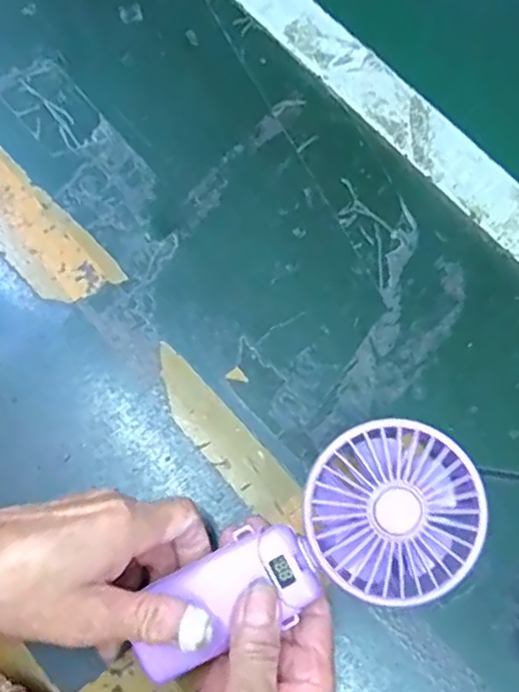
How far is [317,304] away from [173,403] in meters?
0.108

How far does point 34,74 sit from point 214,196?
160 millimetres

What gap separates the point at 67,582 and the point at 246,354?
178 mm

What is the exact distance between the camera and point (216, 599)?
29.8cm

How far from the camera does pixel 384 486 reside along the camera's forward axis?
0.986ft

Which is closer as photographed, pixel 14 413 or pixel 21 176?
pixel 14 413

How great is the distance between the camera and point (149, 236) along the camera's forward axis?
431 millimetres

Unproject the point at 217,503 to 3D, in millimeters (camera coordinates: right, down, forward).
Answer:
(-24, 92, 371)

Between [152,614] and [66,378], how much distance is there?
0.170 metres

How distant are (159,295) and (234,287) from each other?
0.048 m

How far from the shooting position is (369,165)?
1.455 feet

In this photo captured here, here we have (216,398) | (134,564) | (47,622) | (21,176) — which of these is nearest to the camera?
(47,622)

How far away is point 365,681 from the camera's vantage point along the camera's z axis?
337 mm

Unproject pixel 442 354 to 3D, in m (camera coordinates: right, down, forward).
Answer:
(0.113, 0.006, 0.398)

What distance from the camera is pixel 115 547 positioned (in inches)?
11.01

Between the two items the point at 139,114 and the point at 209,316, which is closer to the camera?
the point at 209,316

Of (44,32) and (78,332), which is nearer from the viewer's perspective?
(78,332)

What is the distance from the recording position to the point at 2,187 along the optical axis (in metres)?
0.447

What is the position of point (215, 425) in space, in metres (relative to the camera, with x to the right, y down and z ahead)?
(-0.026, 0.048, 0.387)

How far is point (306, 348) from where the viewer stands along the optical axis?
401 mm

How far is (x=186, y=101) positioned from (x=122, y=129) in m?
0.049

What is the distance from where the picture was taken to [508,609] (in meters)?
0.348

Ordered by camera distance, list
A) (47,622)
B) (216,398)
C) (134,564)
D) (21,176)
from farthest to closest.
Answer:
(21,176) > (216,398) > (134,564) > (47,622)
